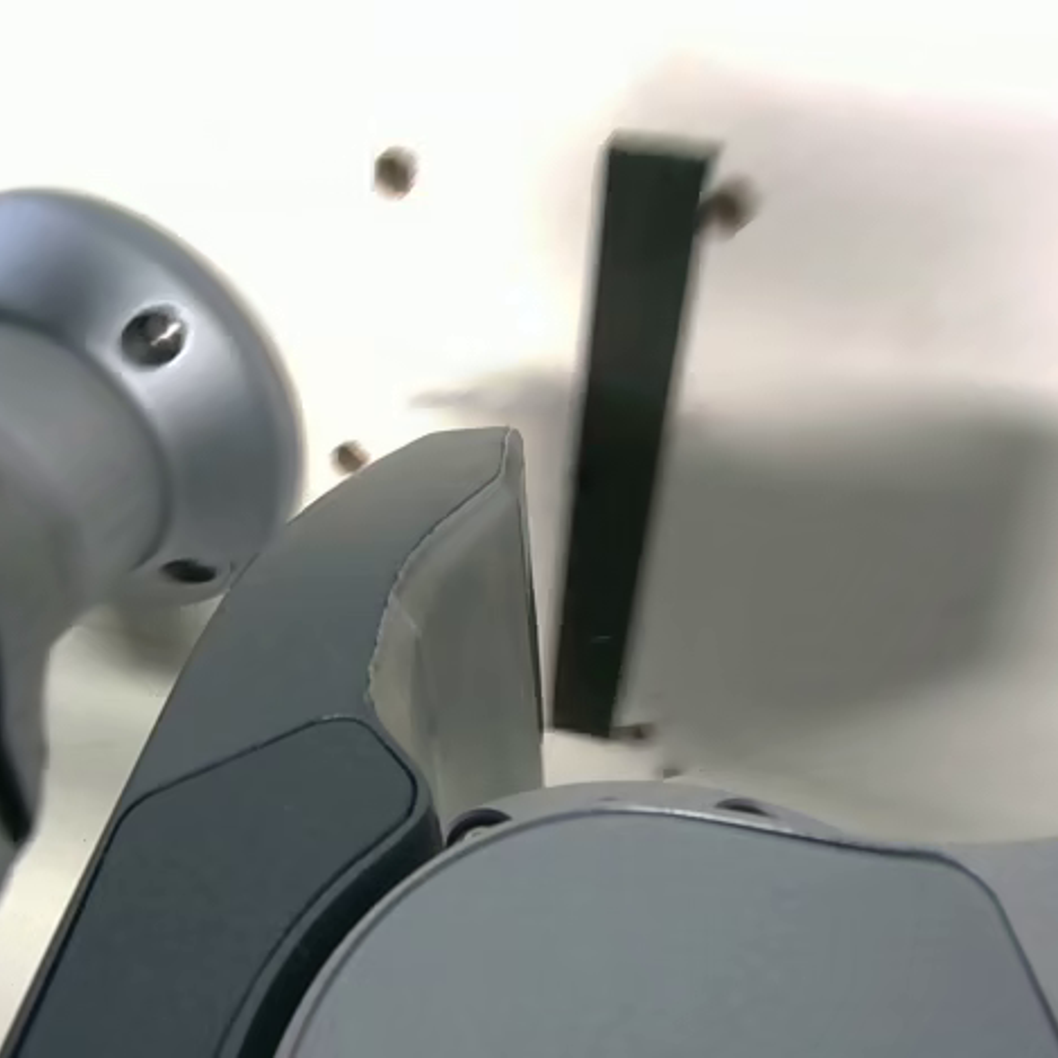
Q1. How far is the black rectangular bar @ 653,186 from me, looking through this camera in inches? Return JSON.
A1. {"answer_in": 6.4}

